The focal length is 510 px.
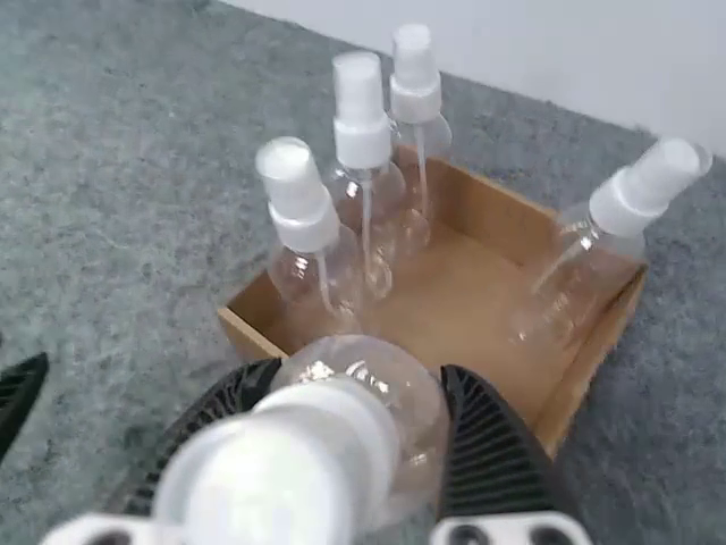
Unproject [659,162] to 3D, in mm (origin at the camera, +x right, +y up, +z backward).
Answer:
(105, 41, -189)

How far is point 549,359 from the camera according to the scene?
29.7 centimetres

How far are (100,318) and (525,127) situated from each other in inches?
13.30

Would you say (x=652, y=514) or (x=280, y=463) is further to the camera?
(x=652, y=514)

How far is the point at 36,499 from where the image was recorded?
0.254 meters

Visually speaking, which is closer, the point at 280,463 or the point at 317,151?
the point at 280,463

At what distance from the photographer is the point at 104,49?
0.475m

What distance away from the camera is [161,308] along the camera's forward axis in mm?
314

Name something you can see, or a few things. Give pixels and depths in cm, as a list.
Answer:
- cardboard box (602,330): 26.8 cm

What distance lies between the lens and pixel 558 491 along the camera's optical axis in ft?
0.286

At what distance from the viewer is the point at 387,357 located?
0.399 feet

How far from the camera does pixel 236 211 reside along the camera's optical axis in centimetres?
36.6

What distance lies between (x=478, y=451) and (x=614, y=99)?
377mm

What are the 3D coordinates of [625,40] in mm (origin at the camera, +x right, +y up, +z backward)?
(175, 162, -356)

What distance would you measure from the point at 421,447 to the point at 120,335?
24.9 cm

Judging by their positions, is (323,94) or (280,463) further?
(323,94)

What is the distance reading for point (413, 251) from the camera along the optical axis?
0.331 metres

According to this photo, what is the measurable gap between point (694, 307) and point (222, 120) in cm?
36.6
